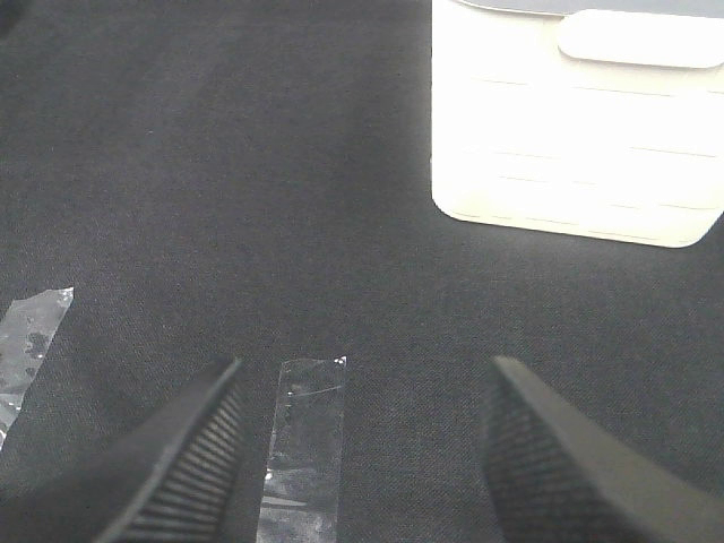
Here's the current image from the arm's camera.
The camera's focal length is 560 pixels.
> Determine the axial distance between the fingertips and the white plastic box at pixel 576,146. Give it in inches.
The white plastic box at pixel 576,146 is 11 inches ahead.
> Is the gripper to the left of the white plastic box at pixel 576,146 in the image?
yes
